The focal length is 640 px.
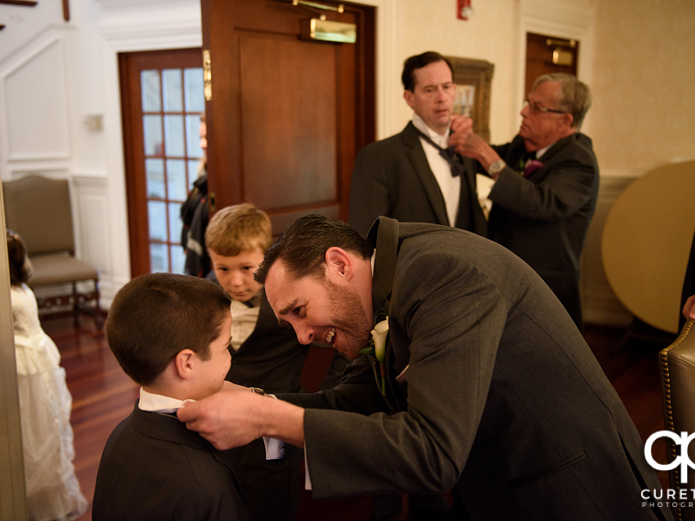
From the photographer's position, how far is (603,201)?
209 inches

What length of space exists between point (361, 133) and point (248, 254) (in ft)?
6.08

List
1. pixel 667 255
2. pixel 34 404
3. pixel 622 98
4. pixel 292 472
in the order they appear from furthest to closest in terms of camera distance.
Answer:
pixel 622 98 → pixel 667 255 → pixel 34 404 → pixel 292 472

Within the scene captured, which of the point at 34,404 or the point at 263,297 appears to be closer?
the point at 263,297

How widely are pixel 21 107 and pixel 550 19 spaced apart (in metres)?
4.45

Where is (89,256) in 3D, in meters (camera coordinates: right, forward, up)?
(-2.36, 5.87, 0.04)

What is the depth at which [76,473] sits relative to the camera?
3.02 metres

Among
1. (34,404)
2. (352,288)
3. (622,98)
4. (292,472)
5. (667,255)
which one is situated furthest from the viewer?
(622,98)

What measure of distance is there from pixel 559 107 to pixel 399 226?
1.95m

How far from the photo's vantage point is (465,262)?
1.19 m

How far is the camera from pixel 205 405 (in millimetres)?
1171

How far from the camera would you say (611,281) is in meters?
4.80

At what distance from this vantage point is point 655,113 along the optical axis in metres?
5.15

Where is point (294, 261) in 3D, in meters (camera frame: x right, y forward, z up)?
(-0.11, 1.35, 0.00)

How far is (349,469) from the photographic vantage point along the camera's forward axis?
1.12m

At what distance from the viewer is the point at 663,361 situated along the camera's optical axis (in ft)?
5.12

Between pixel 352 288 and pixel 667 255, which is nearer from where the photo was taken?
pixel 352 288

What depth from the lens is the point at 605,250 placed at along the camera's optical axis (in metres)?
4.82

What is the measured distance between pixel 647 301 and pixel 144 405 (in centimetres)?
426

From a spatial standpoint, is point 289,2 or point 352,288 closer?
point 352,288

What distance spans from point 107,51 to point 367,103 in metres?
2.78

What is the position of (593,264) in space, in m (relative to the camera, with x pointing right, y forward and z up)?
(2.07, 5.40, -0.03)

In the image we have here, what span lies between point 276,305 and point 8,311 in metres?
0.96
